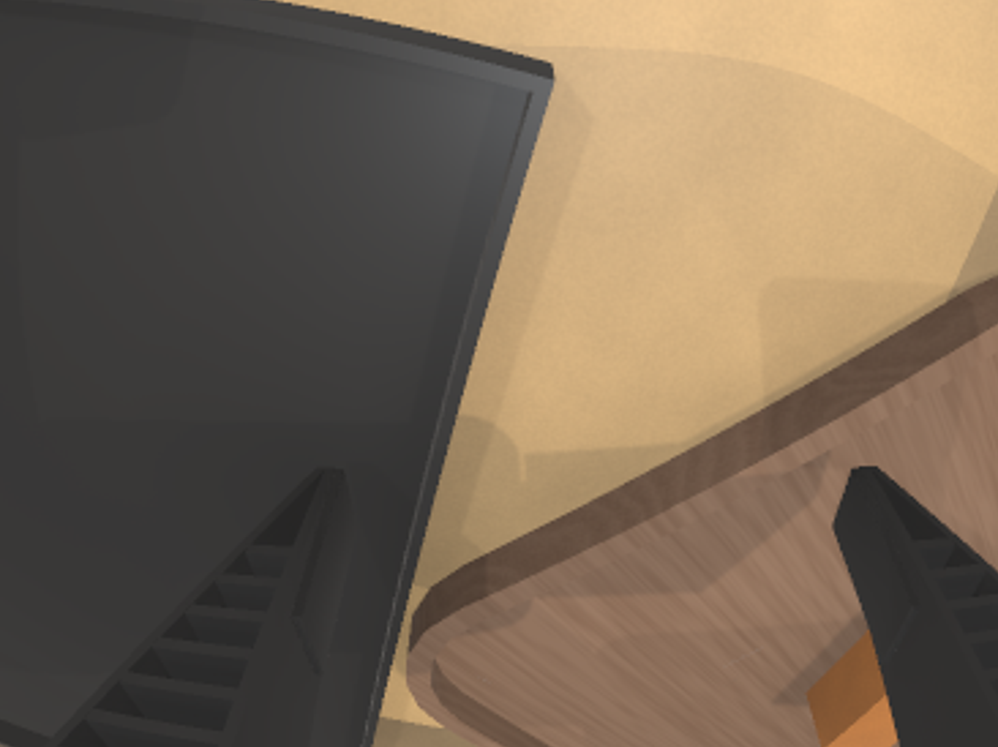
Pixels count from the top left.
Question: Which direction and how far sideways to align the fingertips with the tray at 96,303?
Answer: left 0.086 m

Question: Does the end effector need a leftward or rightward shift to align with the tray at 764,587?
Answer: right

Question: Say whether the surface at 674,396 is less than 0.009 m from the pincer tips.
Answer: no

